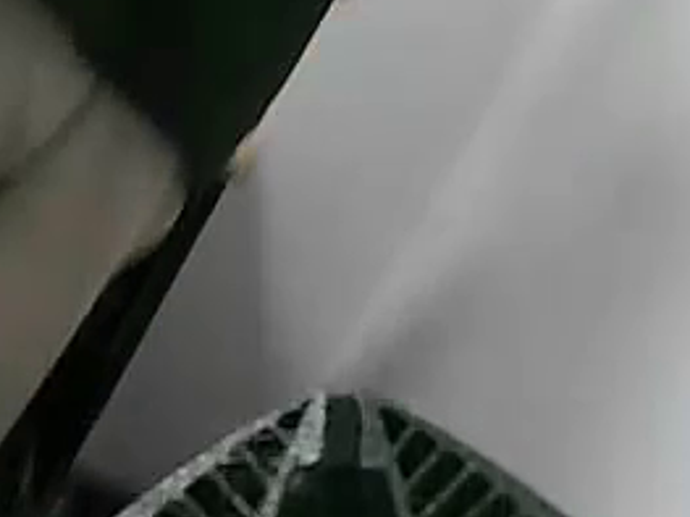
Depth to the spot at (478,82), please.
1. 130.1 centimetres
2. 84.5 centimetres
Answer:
1
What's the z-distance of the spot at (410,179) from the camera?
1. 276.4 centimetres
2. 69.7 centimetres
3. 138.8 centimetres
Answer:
3
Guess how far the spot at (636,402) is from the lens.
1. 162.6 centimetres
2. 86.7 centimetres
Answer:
2
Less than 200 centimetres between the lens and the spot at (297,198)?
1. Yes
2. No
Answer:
1
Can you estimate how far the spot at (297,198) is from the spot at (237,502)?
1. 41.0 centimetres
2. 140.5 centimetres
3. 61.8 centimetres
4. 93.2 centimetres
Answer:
2
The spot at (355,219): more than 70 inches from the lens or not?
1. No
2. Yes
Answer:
1
